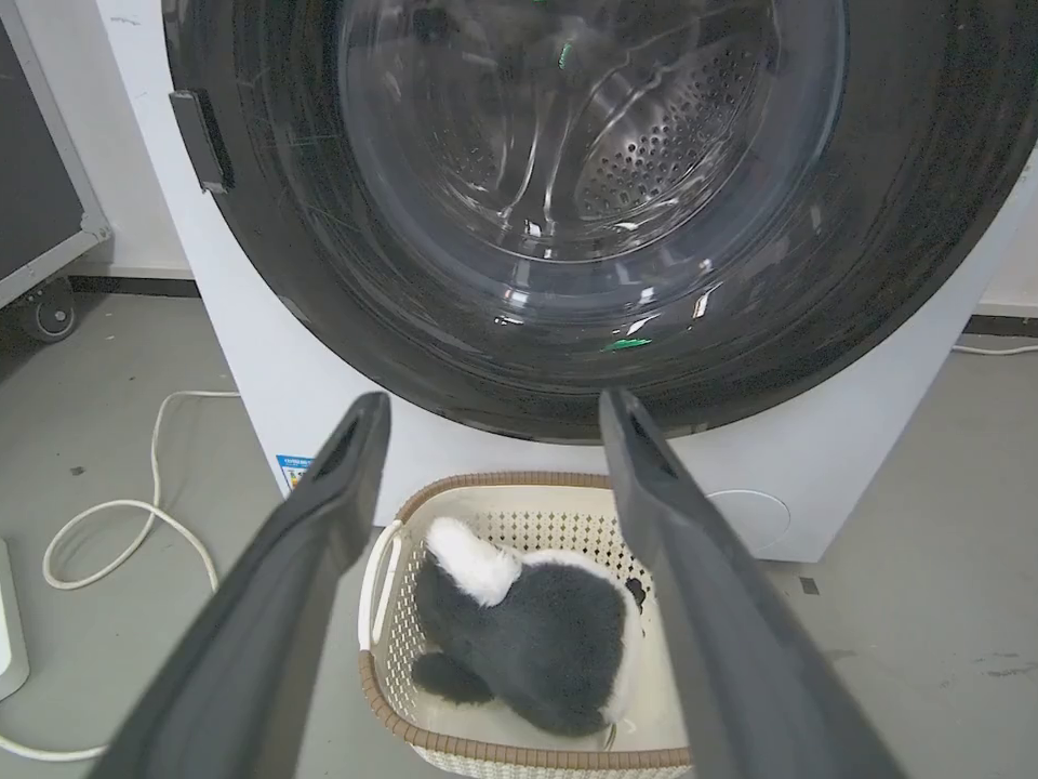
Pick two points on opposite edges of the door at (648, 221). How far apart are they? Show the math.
True size ≈ 47.5 cm
Edges: (226, 221), (992, 221)
Apparent size = 992 - 226 = 766 px
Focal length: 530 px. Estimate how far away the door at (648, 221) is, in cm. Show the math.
Depth = focal length · true size / apparent size = 530 · 47.5 / 766 = 32.9 cm
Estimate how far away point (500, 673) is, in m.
0.44
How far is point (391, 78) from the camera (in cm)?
34.7
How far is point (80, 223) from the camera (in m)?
1.01
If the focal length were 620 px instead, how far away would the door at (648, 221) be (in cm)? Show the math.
Depth = focal length · true size / apparent size = 620 · 47.5 / 766 = 38.4 cm
